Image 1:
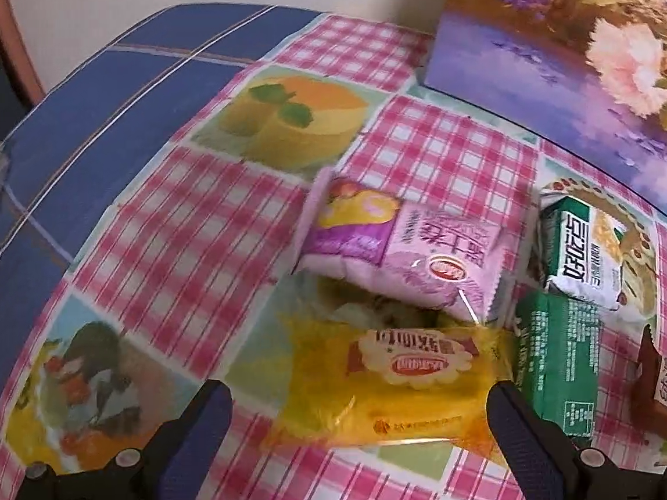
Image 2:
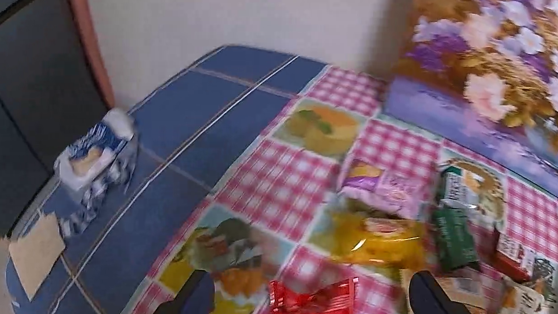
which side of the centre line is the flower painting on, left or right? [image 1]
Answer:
Right.
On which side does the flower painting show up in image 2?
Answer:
Right.
